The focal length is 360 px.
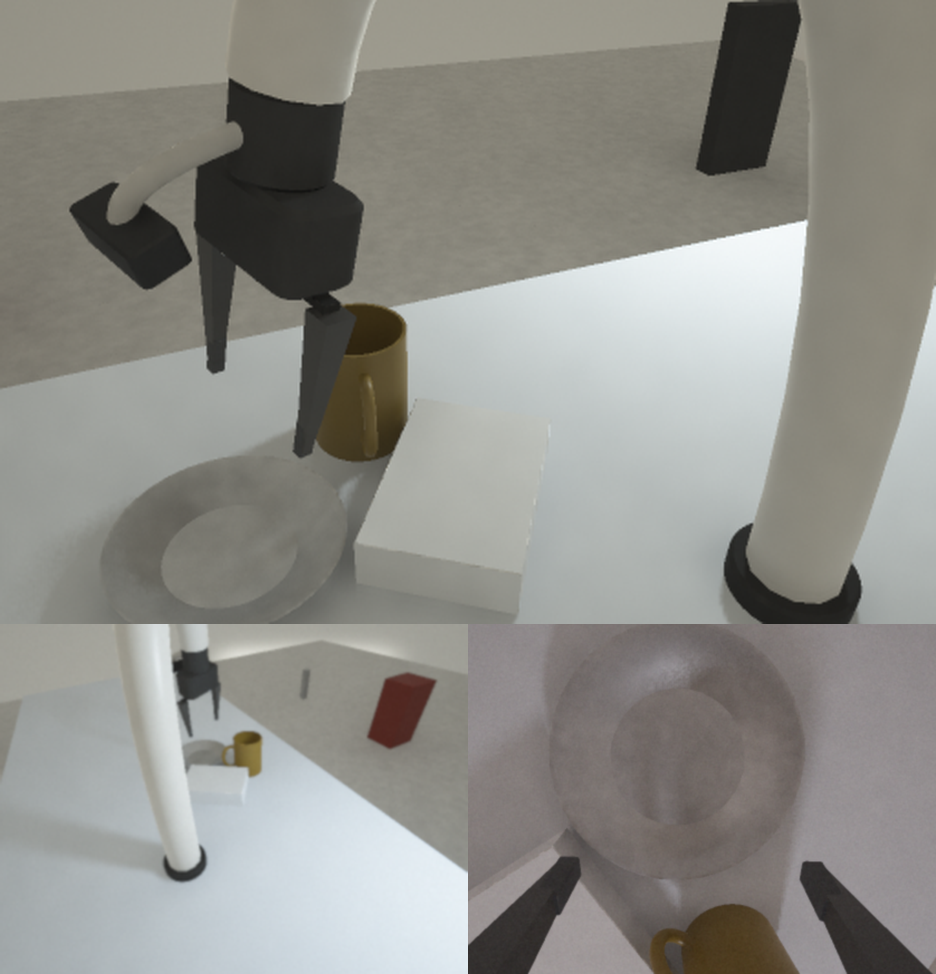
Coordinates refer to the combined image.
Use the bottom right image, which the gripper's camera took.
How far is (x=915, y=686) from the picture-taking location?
0.276m

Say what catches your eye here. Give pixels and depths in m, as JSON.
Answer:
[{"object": "box", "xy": [575, 967], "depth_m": 0.240}]

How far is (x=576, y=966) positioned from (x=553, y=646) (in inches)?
8.51

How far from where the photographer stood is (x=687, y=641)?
0.232 metres

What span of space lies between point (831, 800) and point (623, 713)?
0.551 ft

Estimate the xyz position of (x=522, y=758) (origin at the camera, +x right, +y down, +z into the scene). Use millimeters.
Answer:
(-125, -28, 248)

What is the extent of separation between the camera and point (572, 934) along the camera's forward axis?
235 millimetres

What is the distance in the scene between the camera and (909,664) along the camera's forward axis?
0.892ft

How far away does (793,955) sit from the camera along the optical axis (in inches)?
12.22

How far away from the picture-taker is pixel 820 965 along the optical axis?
316 millimetres

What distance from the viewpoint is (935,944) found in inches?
12.89

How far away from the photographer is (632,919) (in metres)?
0.272

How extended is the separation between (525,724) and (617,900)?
142 millimetres

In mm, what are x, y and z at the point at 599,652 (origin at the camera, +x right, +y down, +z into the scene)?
(-62, -87, 222)
